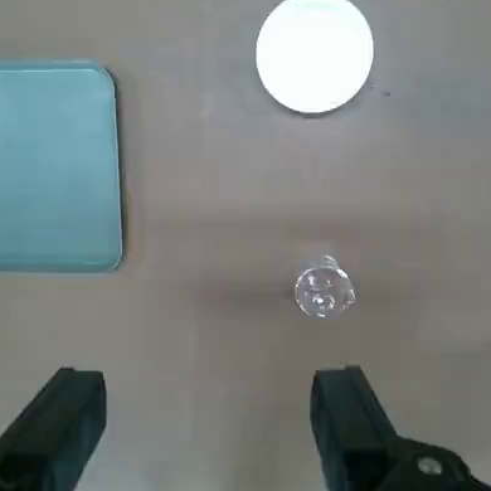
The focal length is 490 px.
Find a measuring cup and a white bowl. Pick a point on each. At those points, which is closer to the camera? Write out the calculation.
Measuring cup: pixel (322, 292), depth ≈ 59.1 cm
White bowl: pixel (316, 53), depth ≈ 50.7 cm
Comparison: 50.7 < 59.1
Closer to the camera: white bowl
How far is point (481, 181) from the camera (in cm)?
55.2
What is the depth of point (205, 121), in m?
0.561
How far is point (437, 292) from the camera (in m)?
0.580
